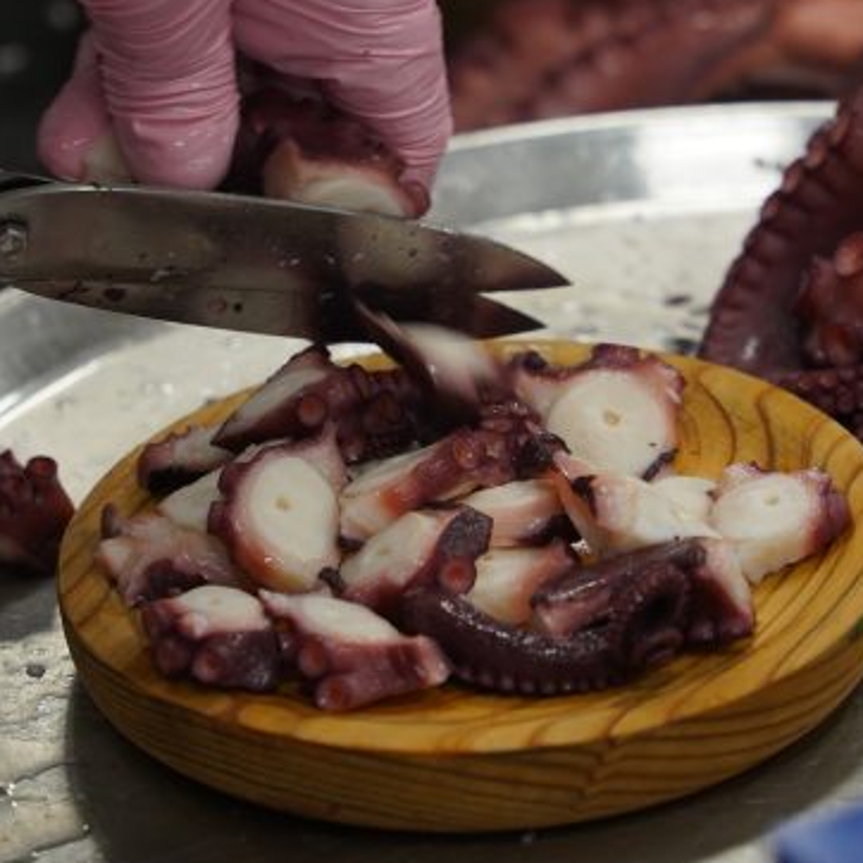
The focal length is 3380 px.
**To grasp the octopus slice on plate @ (327, 404), what opening width is needed (centimetres)? Number only.**
3.0

**is the small octopus tentacle piece @ (575, 625) over 4 centimeters wide
Answer yes or no.**
no

**Before I go further, how long is the small octopus tentacle piece @ (575, 625) (centimetres)? Number only.**
7.9

**Depth estimate for the round wooden plate @ (530, 735), please. Measure in centimetres. Number only.**
75.9

